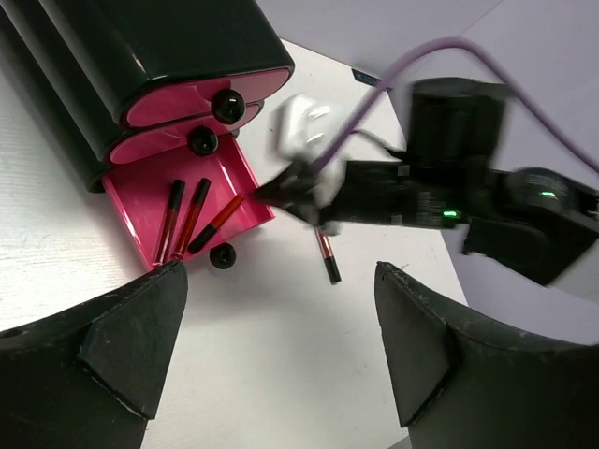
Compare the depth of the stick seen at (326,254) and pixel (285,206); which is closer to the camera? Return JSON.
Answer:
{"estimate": "pixel (285,206)"}
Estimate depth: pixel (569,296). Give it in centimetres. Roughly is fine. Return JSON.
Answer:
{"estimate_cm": 65}
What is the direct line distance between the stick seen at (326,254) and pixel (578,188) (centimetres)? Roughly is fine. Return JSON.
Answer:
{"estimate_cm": 32}
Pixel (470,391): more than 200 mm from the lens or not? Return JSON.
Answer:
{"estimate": false}
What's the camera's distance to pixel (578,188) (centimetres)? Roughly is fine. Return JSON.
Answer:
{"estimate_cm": 26}
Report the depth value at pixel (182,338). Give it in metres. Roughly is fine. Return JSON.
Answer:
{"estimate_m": 0.38}
